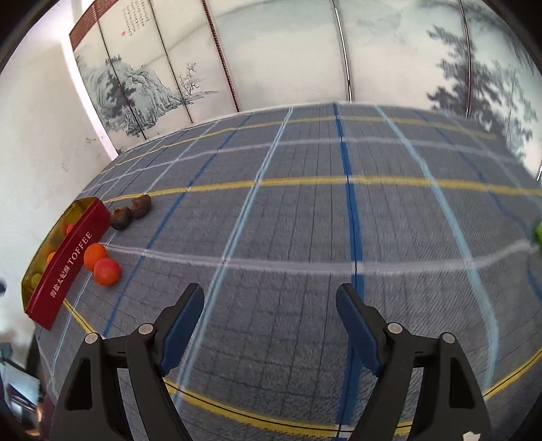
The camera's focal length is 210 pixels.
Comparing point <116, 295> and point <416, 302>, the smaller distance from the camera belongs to point <416, 302>.
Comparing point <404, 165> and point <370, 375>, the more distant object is point <404, 165>.
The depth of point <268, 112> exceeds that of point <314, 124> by 11.6 centimetres.
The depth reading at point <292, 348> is 11.1 centimetres.
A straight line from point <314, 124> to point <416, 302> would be 33.2 centimetres long.
